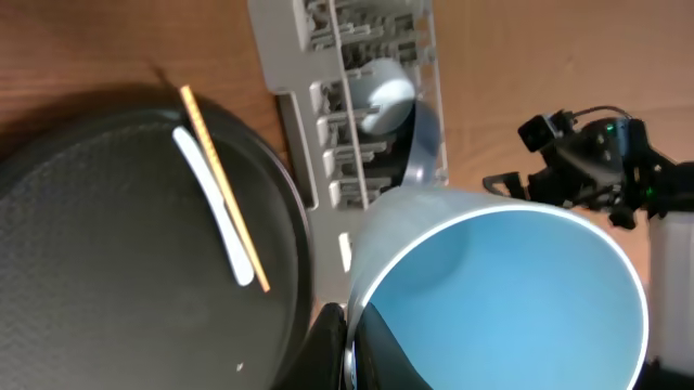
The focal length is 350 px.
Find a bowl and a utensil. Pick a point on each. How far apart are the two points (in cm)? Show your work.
Bowl: pixel (385, 100), depth ≈ 51.1 cm
Utensil: pixel (215, 205), depth ≈ 33.5 cm
Offset in the image plane ≈ 23.3 cm
Depth offset = 51.1 - 33.5 = 17.6 cm
Distance = √(offset in the image plane² + depth offset²) = √(23.3² + 17.6²) = 29.2 cm
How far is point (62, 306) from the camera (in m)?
0.23
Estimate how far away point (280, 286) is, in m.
0.43
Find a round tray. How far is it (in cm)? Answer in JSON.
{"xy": [99, 283], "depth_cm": 25.0}
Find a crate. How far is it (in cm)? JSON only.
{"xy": [347, 99], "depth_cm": 39.0}
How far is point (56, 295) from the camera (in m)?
0.23
